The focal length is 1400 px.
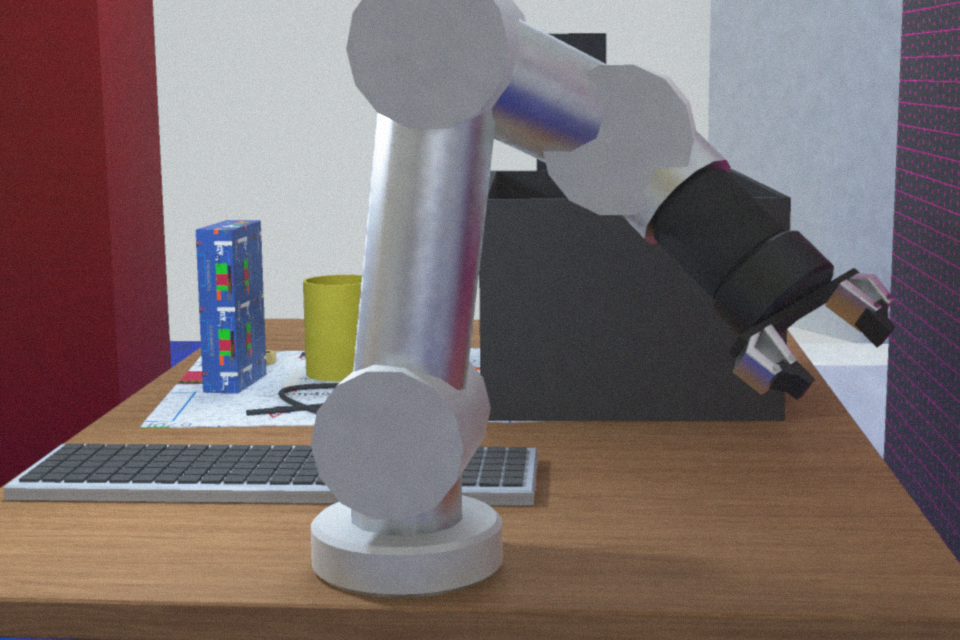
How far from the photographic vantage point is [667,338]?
4.480ft

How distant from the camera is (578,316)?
1365 mm

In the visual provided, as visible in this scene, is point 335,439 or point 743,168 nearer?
point 335,439

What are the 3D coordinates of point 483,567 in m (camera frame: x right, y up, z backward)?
(0.002, -0.168, -0.947)

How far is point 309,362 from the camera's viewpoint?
1587 millimetres

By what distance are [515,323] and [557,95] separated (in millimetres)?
473

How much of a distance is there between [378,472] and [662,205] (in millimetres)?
261

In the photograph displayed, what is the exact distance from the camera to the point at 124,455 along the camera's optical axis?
1216mm

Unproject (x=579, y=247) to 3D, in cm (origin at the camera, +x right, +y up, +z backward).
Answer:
(9.6, 7.0, -135.3)

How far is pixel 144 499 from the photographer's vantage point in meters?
1.14

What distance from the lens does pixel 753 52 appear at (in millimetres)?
6550

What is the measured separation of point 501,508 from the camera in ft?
3.65

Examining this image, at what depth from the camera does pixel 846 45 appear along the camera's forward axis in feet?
19.52

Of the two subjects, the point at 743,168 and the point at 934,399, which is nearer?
the point at 934,399

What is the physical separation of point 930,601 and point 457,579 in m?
0.31

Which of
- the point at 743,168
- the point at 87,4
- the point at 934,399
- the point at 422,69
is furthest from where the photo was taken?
the point at 743,168

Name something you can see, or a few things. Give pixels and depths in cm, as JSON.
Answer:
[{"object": "mug", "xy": [331, 325], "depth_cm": 156.1}]

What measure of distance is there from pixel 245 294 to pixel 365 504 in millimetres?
649
